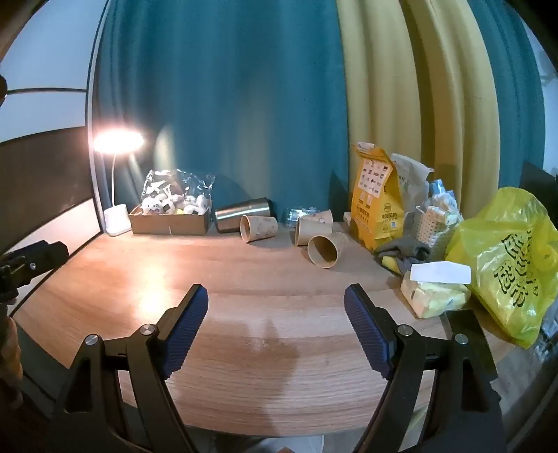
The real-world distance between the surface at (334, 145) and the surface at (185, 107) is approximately 18.4 inches.
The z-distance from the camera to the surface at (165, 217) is 21.6 inches.
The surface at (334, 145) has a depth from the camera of 23.9 inches.
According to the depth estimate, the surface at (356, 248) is 20.6 inches from the camera.
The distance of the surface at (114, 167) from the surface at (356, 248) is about 31.0 inches.
